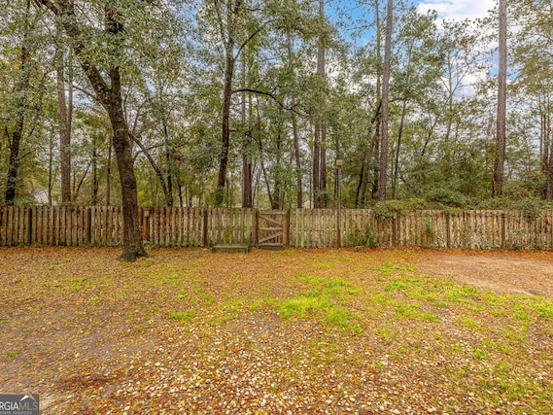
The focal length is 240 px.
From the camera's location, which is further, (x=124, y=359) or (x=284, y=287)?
(x=284, y=287)

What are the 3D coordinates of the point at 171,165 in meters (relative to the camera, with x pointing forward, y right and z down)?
(10.89, -4.58, -1.84)

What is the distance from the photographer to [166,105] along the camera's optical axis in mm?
8783

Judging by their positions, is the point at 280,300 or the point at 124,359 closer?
the point at 124,359

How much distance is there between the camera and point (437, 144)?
11.6m

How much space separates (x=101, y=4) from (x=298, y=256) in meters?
6.83

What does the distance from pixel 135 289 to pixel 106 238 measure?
203 inches

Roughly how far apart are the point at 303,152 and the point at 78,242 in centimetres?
1184

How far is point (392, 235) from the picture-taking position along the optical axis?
820 cm

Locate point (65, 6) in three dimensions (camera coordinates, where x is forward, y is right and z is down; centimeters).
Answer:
(505, -419, -402)

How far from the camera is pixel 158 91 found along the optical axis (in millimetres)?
8814

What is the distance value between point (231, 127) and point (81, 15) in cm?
528

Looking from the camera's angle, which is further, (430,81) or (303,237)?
(430,81)

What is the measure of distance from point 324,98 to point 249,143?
321 centimetres

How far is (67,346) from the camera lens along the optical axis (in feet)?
8.57

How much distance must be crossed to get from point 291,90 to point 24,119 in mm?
8327

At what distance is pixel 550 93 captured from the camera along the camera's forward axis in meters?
12.3

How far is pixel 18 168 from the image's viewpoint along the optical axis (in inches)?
351

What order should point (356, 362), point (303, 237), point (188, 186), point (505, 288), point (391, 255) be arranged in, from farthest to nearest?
point (188, 186) > point (303, 237) > point (391, 255) > point (505, 288) > point (356, 362)

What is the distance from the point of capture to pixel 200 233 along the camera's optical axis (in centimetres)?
843

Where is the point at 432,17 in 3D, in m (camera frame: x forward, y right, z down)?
(10.53, 7.06, -8.61)

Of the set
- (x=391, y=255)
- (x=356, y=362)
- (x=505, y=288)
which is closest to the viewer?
(x=356, y=362)

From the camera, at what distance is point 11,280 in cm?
483
